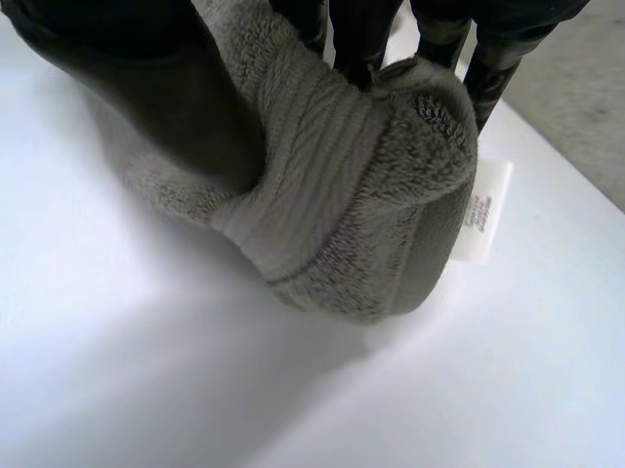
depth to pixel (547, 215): 444 mm
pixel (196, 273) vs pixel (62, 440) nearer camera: pixel (62, 440)
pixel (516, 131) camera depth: 592 mm
